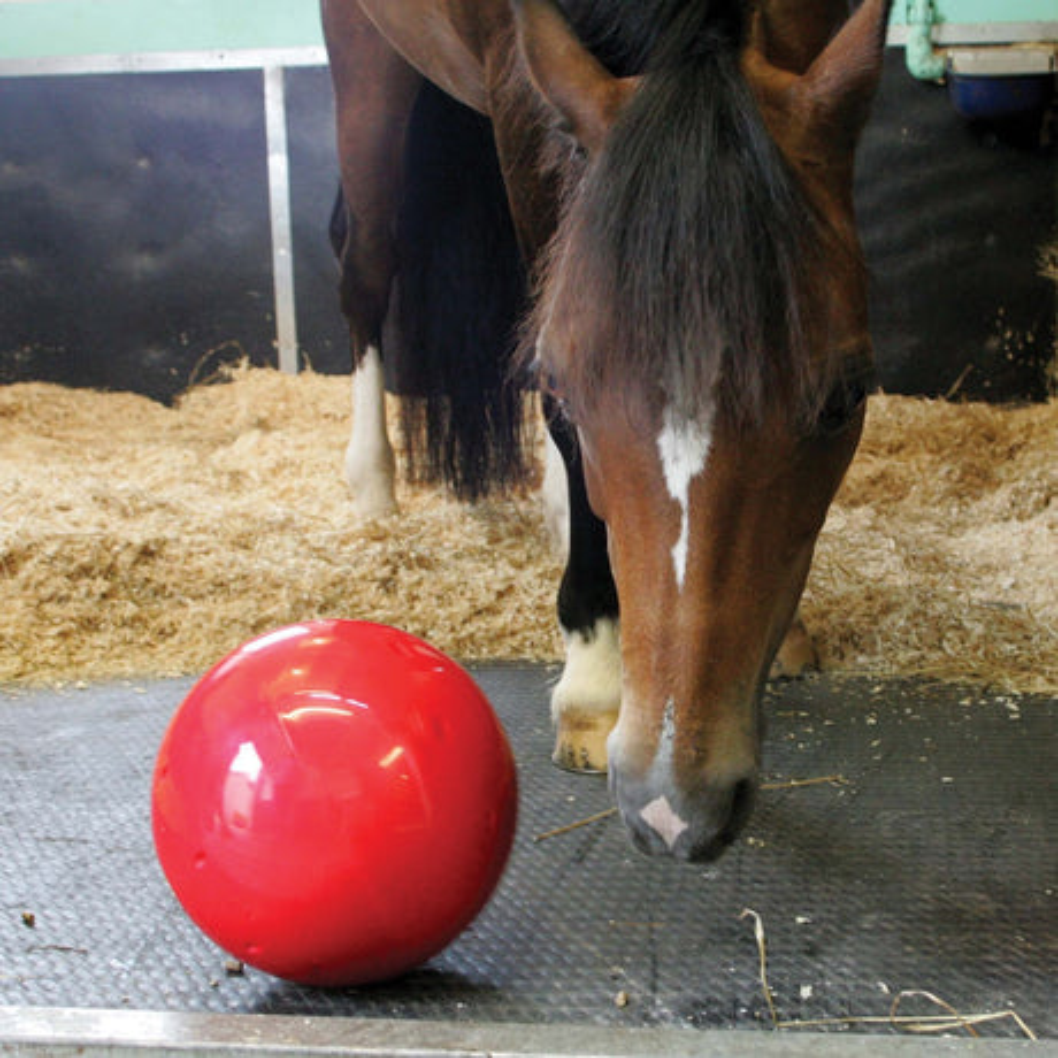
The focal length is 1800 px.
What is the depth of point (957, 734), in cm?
204.6
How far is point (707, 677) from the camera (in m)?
1.460
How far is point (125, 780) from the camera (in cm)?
195.1
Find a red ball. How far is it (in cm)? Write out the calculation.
Pixel: (332, 801)
Endpoints: (203, 930), (465, 677)
Size in pixels = √((465 − 203)² + (930 − 677)²) = 364 px
Physical size ≈ 30.0 cm
Distance from the camera = focal length × physical size / size in pixels = 1800 × 30.0 / 364 = 148.4 cm
